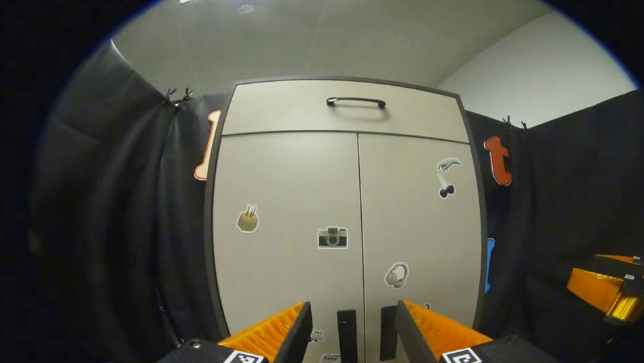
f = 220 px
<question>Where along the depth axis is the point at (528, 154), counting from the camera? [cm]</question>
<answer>Measured from the camera, the point at (528, 154) is 75.4 cm away.</answer>
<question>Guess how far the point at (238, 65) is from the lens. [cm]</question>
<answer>The point at (238, 65) has a depth from the camera of 178.4 cm.</answer>
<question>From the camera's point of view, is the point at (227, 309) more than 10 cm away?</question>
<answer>yes</answer>
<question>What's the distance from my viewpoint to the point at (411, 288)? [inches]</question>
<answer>The point at (411, 288) has a depth from the camera of 11.6 in.</answer>
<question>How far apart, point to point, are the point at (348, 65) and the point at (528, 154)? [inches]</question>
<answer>The point at (348, 65) and the point at (528, 154) are 72.0 in apart.</answer>
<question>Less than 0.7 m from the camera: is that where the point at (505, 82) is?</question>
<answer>no</answer>
